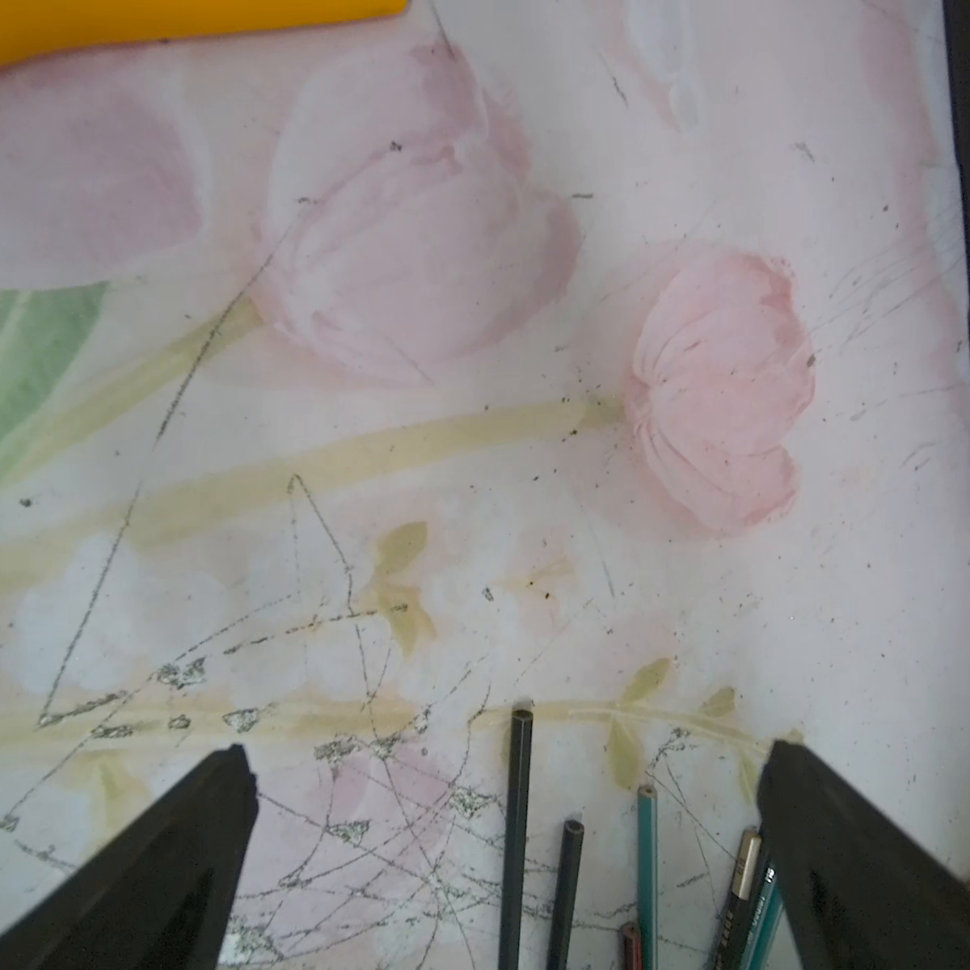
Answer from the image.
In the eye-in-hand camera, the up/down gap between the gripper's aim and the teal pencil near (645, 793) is 4.5 in down.
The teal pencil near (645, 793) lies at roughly 8.5 in from the camera.
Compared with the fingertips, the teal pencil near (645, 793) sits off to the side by 2.1 in to the right.
